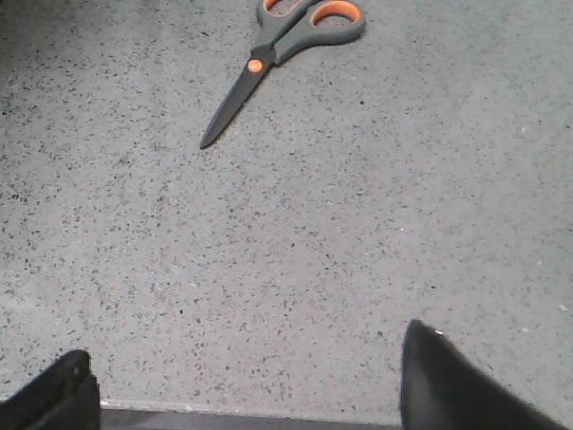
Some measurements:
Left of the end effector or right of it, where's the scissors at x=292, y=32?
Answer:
Right
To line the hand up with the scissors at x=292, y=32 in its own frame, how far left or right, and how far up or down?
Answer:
0.031 m right / 0.080 m up
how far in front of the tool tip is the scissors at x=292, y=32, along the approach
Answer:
Approx. 0.322 m
